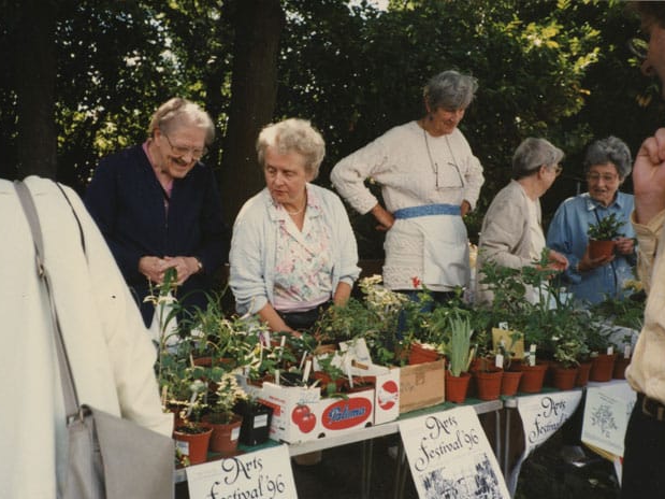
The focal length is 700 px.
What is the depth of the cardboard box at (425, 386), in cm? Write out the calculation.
Opposite edges: (443, 359), (400, 413)
Physical size: about 23.8 cm
Size in pixels = sqrt((443 - 400)^2 + (413 - 359)^2) = 69 px
Depth = focal length * physical size / size in pixels = 700 * 23.8 / 69 = 241.4 cm
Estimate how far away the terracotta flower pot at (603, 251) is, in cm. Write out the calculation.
Opposite edges: (587, 249), (614, 249)
Physical size: about 14.0 cm
Size in pixels = 614 - 587 = 27 px
Depth = focal length * physical size / size in pixels = 700 * 14.0 / 27 = 363.0 cm
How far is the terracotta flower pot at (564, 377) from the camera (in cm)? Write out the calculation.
Opposite edges: (551, 375), (577, 375)
Physical size: about 10.3 cm
Size in pixels = 577 - 551 = 26 px
Depth = focal length * physical size / size in pixels = 700 * 10.3 / 26 = 277.3 cm
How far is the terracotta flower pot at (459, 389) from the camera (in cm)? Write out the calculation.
Opposite edges: (457, 375), (457, 404)
Physical size: about 10.1 cm
Size in pixels = 404 - 375 = 29 px
Depth = focal length * physical size / size in pixels = 700 * 10.1 / 29 = 243.8 cm
